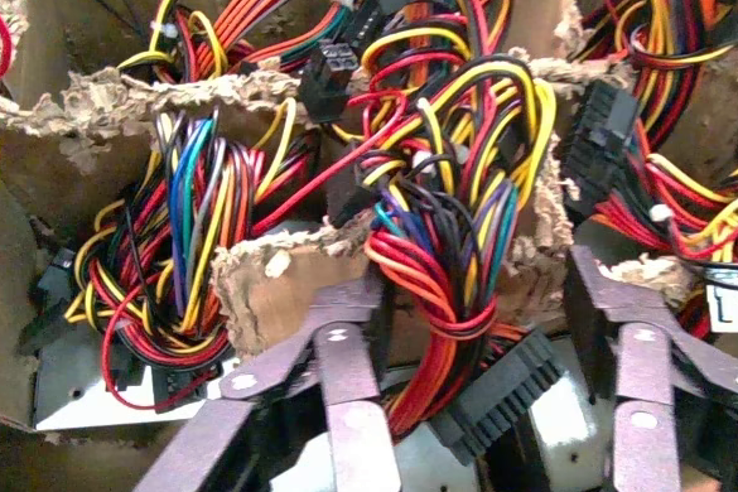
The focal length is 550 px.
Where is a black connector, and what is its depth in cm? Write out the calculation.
Position in the image: (478, 415)
Edge pixels: (446, 446), (552, 349)
Size in the image = √((552 − 446)² + (446 − 349)²) = 144 px
Physical size ≈ 4.7 cm
Distance from the camera = focal length × physical size / size in the image = 550 × 4.7 / 144 = 18.0 cm
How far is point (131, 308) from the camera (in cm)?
18.9
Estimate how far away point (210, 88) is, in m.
0.168
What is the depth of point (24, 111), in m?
0.166
